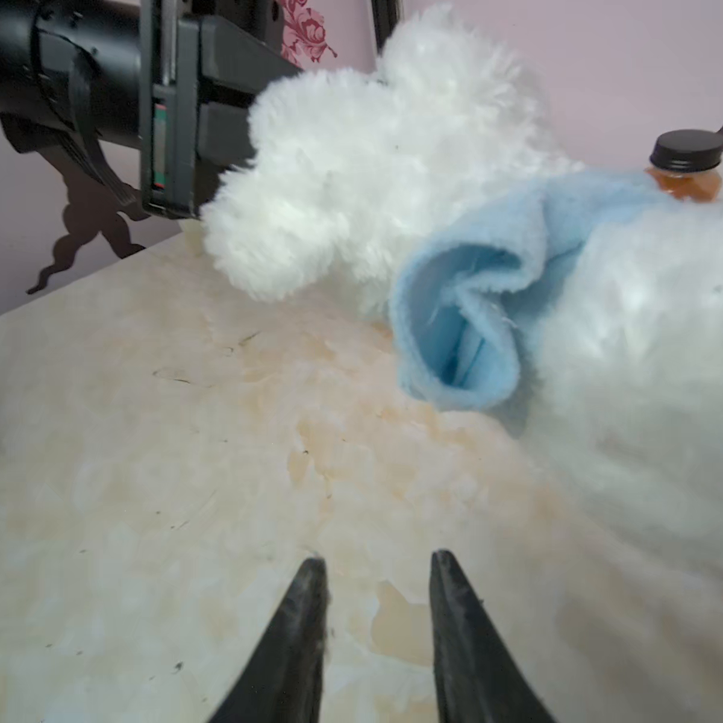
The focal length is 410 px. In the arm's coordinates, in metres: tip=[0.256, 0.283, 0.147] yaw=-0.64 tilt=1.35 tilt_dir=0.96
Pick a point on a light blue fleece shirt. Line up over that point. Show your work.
Light blue fleece shirt: at (474, 284)
Spot straight below the gripper: (416, 714)
Gap right in the image ≈ 0.030 m
Gap up in the image ≈ 0.036 m
Image right, in the arm's axes = (cos(yaw), sin(yaw)) = (cos(-0.64), sin(-0.64)) = (0.802, -0.597)
Image up, in the arm's axes = (-sin(yaw), cos(yaw)) = (0.597, 0.802)
Move = gap right · image right + gap up · image up = 0.030 · (0.802, -0.597) + 0.036 · (0.597, 0.802) = (0.046, 0.011) m
New position = tip + move = (0.256, 0.283) + (0.046, 0.011) = (0.302, 0.294) m
Length of the move = √(0.046² + 0.011²) = 0.047 m
Lined up before moving (within 0.02 m)? 0.047 ≥ 0.02, so no
